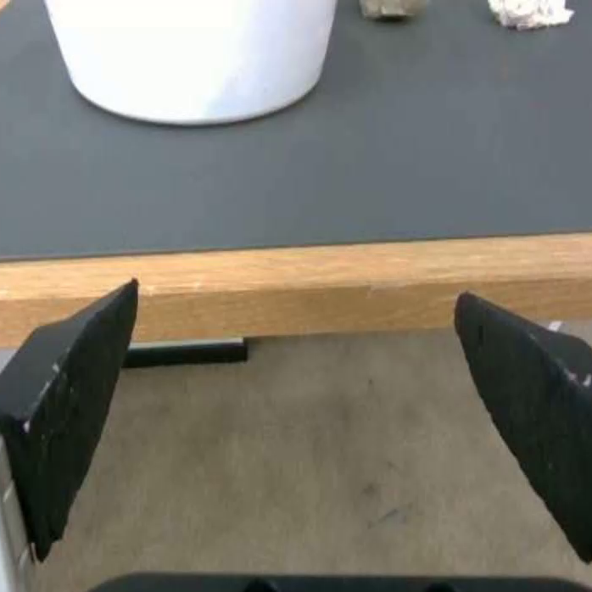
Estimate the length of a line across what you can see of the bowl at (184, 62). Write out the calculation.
Real span ≈ 16.9 cm
Edge pixels: (64, 62), (323, 62)
Span in the image = 323 − 64 = 259 px
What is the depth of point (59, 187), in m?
0.21
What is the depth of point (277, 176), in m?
0.22
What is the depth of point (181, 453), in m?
0.96
